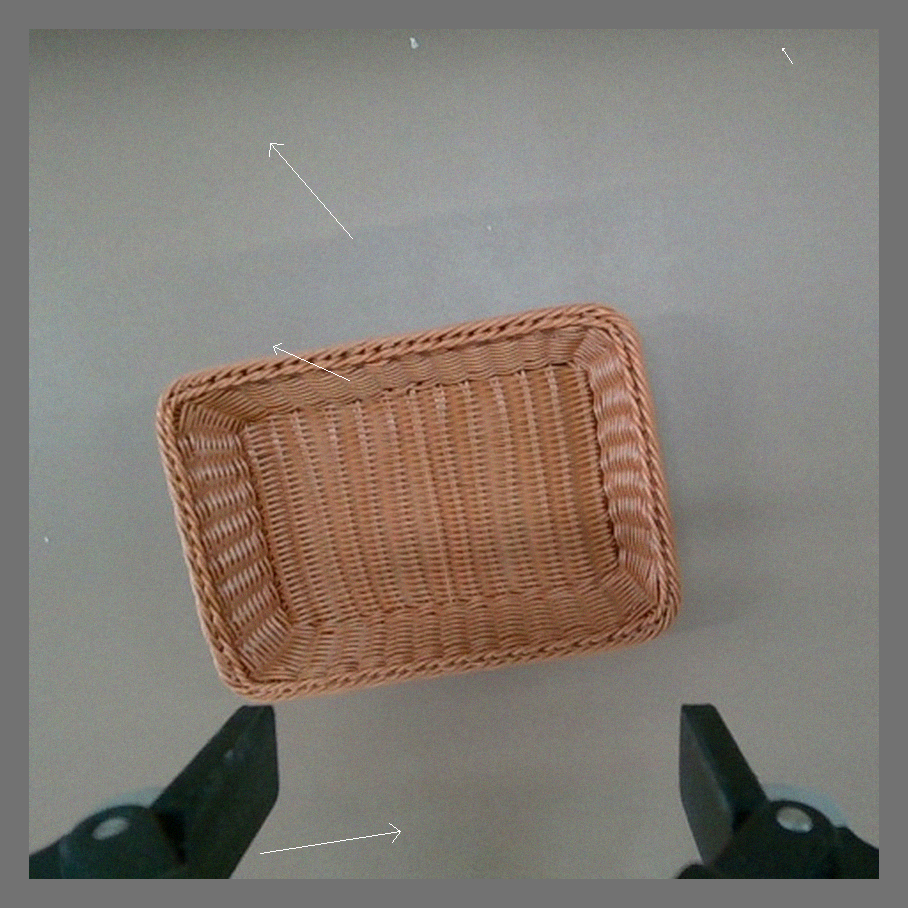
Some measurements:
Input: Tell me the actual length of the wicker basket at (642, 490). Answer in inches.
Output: 13.6 in
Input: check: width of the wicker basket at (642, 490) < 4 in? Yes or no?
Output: No
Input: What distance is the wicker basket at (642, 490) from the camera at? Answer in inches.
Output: 19.2 in
